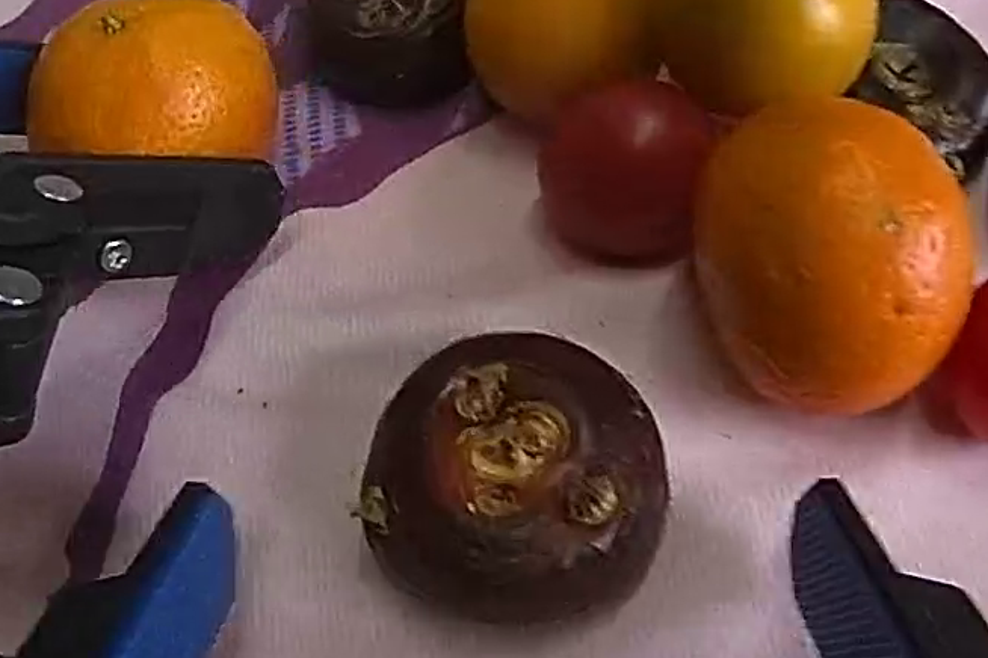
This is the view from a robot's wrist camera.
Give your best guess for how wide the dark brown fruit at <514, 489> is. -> Approx. 4.0 cm.
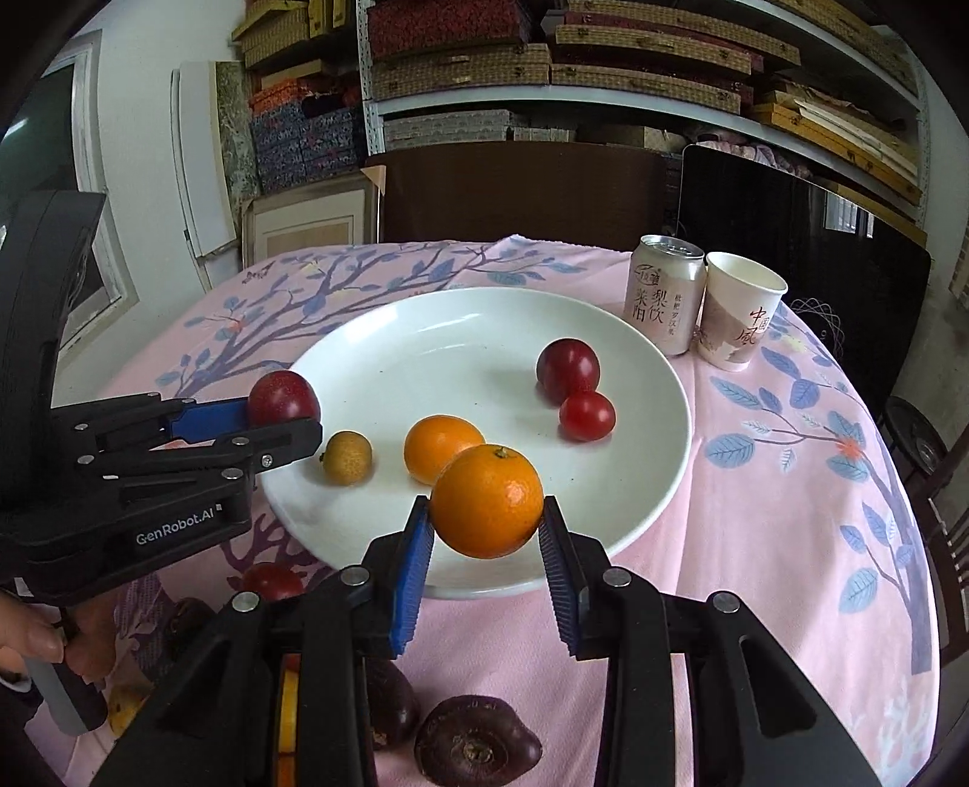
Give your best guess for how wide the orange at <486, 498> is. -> Approx. 3.3 cm.
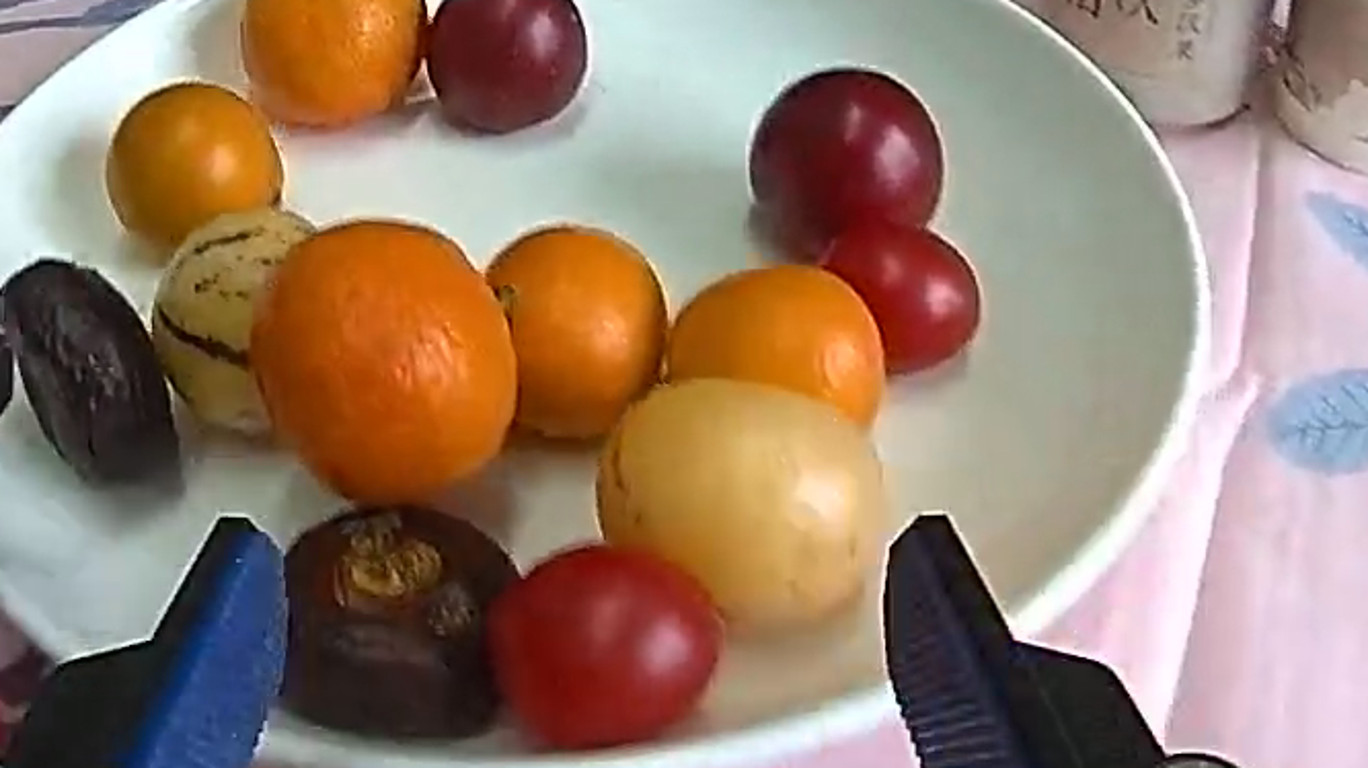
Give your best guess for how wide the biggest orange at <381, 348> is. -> Approx. 3.9 cm.
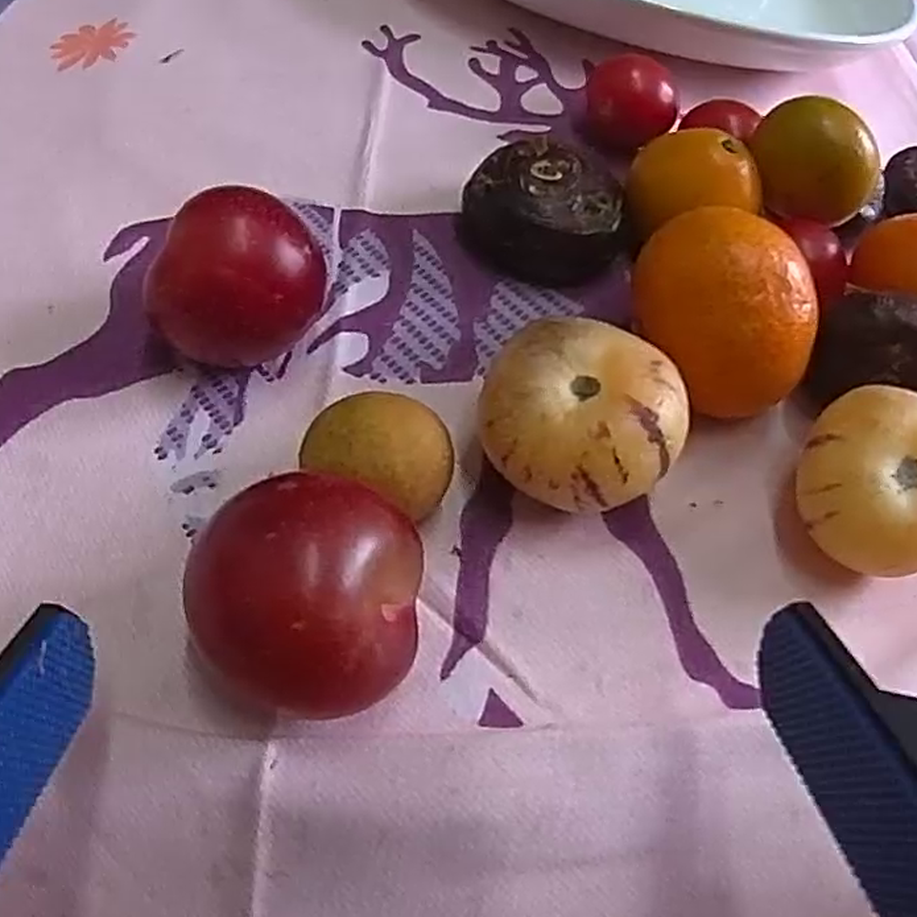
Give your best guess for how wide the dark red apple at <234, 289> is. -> Approx. 3.5 cm.
